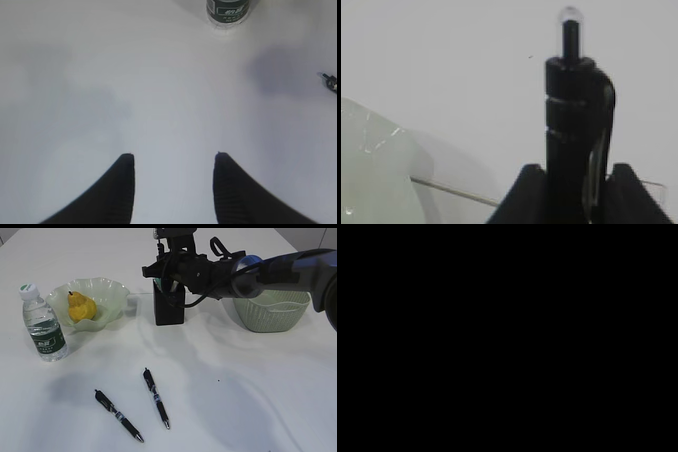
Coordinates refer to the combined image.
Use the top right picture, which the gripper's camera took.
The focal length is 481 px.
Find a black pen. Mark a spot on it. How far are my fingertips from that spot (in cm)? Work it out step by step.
Where the fingertips would meet: at (573, 178), depth ≈ 12.1 cm
Black pen: at (574, 127), depth ≈ 10.5 cm
Ahead = object depth − fingertip depth = 10.5 − 12.1 = -1.6 cm
Right of the fingertips ≈ 0.0 cm
Down from the fingertips ≈ -1.5 cm
Straight-line distance = √(ahead² + right² + down²) = √((-1.6)² + 0.0² + (-1.5)²) = 2.2 cm
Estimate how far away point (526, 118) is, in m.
0.391
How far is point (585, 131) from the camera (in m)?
0.106
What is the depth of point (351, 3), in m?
0.547
